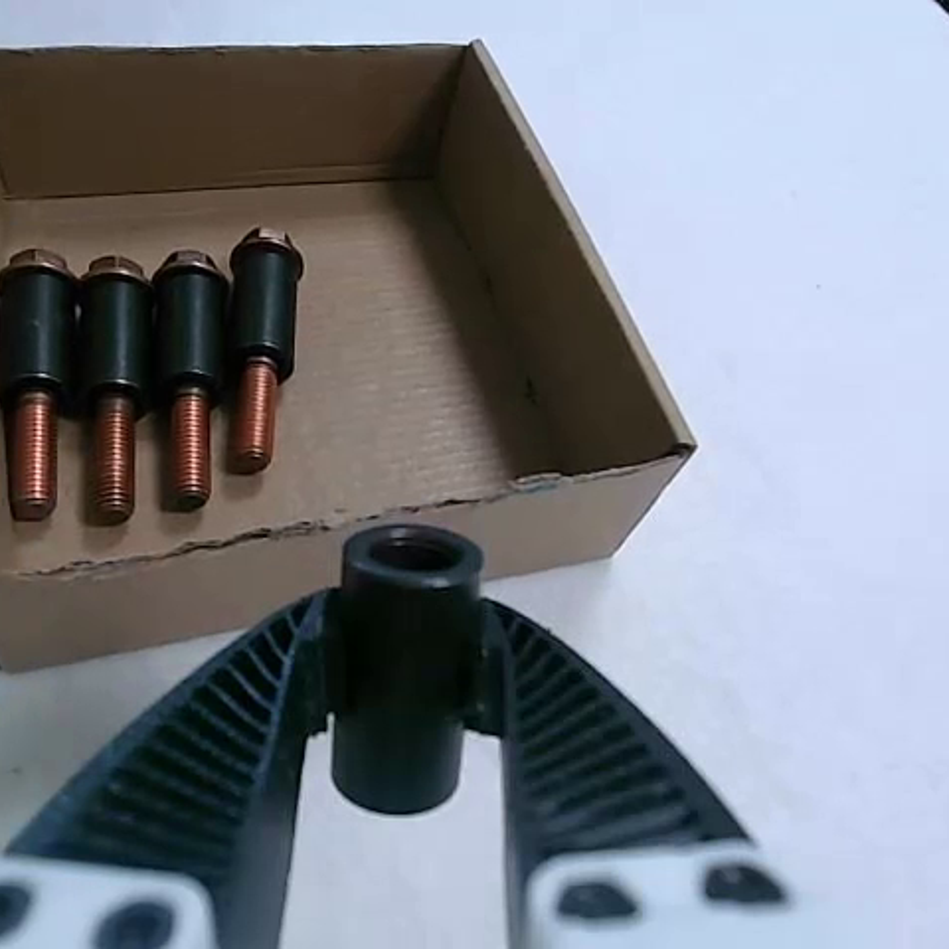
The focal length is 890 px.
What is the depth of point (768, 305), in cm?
29.8
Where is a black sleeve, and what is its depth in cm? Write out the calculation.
Pixel: (406, 663)
Opposite edges: (398, 815), (414, 527)
Size in pixels = sqrt((414 - 398)**2 + (815 - 527)**2) = 288 px
Physical size ~ 4.2 cm
Depth = focal length * physical size / size in pixels = 890 * 4.2 / 288 = 13.0 cm
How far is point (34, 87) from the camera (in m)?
0.238
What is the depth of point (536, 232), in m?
0.243
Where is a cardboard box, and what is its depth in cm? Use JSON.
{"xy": [570, 378], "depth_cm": 23.6}
